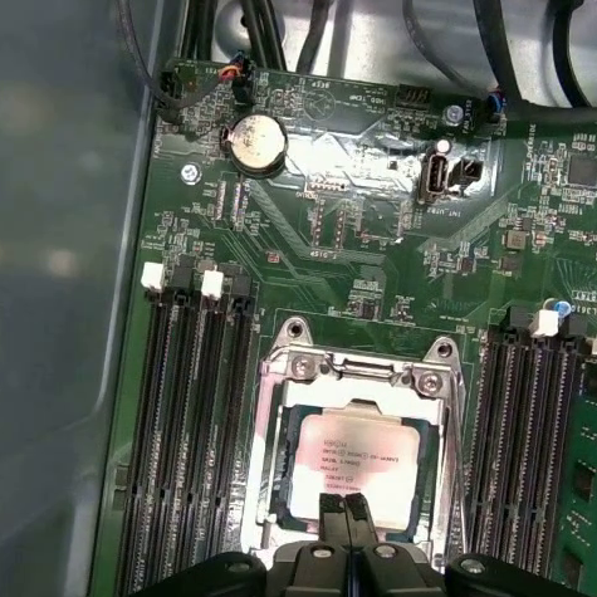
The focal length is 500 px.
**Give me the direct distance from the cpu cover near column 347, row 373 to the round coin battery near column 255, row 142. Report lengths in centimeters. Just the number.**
9.0

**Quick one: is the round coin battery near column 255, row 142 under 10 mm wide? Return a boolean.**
False

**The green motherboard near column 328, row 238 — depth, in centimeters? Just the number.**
18.6

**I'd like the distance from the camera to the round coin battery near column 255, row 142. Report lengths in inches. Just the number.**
7.1

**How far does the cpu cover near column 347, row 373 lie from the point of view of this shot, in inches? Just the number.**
7.0

